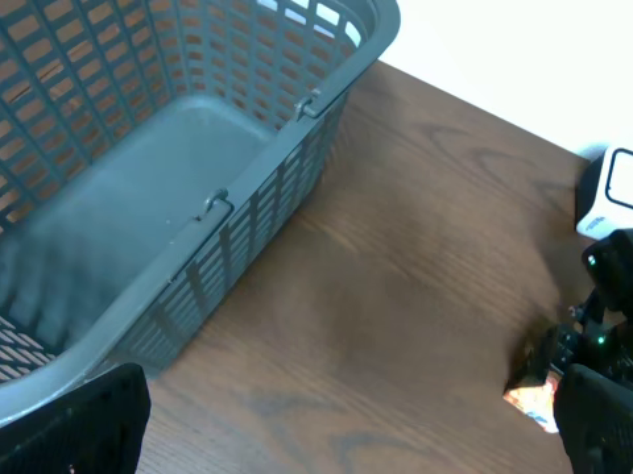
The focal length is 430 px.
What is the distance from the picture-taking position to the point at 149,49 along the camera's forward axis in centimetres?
51.3

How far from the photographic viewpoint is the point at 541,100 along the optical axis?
25.05 inches

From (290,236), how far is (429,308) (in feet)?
0.653

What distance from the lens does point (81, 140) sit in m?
0.502

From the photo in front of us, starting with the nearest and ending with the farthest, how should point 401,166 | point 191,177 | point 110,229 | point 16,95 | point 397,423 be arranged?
point 16,95 < point 397,423 < point 110,229 < point 191,177 < point 401,166

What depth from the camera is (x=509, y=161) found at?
653 millimetres

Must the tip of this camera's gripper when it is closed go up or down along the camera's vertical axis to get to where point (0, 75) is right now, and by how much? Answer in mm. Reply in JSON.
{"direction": "up", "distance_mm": 174}

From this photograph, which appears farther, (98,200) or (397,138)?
(397,138)

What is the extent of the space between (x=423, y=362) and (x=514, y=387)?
0.104 m

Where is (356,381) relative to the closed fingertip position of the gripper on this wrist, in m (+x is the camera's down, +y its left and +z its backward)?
(0.131, -0.040, -0.390)

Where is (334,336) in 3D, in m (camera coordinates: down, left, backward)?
(0.117, -0.022, -0.506)

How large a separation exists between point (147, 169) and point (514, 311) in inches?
19.85

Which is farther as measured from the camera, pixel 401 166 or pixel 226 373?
pixel 401 166

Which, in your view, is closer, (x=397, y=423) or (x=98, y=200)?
(x=397, y=423)

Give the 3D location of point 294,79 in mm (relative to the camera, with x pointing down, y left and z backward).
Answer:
(-180, 24, -491)

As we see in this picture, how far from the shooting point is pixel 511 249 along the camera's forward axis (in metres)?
0.582

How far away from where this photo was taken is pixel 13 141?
1.416 ft

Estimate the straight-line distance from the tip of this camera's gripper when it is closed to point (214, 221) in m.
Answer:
0.172

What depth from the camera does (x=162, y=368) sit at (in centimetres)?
44.1

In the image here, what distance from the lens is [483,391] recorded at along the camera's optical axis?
49.3 centimetres

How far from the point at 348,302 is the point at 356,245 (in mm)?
78

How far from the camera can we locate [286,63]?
0.481m

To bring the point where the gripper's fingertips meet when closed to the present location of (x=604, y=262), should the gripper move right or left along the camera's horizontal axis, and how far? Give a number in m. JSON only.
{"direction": "right", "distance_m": 0.261}

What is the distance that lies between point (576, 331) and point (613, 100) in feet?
1.190

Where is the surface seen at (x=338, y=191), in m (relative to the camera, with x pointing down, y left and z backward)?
(-0.063, -0.031, -0.595)

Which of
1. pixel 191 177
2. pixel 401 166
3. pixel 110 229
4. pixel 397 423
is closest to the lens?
pixel 397 423

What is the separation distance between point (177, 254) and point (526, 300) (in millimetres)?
480
